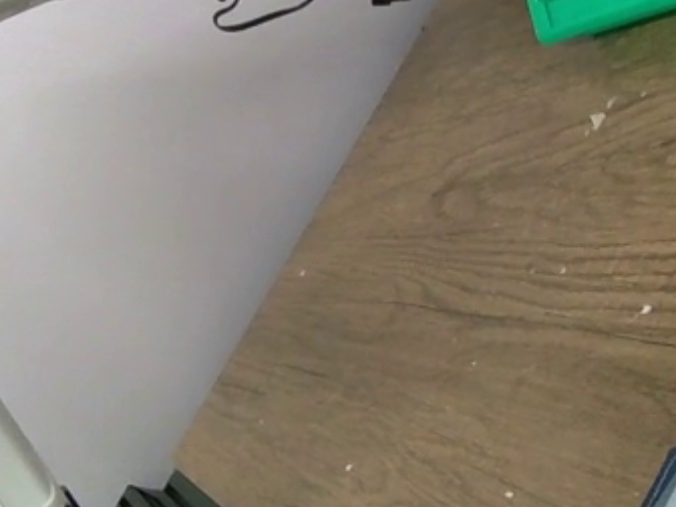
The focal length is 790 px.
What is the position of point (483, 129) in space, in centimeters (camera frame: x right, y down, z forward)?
(11.3, -9.7, 61.1)

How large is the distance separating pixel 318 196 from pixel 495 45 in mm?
270

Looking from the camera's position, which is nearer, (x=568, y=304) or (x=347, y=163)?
(x=568, y=304)

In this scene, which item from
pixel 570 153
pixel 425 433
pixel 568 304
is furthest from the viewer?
pixel 570 153

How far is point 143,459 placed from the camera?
77.6 cm

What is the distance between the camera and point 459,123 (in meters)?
0.648

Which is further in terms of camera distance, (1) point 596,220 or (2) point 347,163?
(2) point 347,163

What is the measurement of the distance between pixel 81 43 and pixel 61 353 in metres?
0.298

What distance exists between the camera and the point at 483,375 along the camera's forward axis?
44.7cm

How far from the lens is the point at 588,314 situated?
40.8 centimetres

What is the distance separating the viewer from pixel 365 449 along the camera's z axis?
0.497m

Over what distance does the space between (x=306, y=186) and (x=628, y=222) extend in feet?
1.560

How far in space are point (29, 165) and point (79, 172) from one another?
4.6 centimetres

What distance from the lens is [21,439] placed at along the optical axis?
16.61 inches

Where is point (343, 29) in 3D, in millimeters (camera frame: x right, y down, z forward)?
(5, -254, 879)

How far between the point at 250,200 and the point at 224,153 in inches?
2.20

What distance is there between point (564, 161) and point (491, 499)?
22.1cm

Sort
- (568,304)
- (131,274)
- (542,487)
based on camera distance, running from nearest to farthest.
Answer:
(542,487)
(568,304)
(131,274)

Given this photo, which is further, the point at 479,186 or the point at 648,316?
the point at 479,186

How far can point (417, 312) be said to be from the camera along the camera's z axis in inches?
21.25

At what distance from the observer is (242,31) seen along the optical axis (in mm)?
823

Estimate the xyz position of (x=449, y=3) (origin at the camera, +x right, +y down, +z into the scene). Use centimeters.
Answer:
(11.9, -26.8, 83.3)

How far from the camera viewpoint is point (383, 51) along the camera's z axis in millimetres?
903
